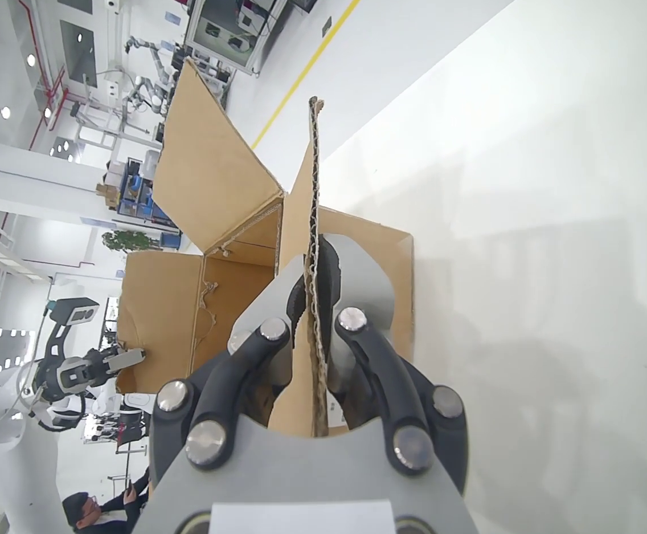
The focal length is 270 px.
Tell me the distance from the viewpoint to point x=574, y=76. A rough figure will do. 18 centimeters
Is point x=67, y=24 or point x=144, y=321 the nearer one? point x=144, y=321
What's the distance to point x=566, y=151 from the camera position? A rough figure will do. 19 centimeters
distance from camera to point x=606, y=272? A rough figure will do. 16 centimeters
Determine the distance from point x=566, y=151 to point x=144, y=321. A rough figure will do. 52 centimeters
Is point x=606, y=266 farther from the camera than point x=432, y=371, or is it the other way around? point x=432, y=371
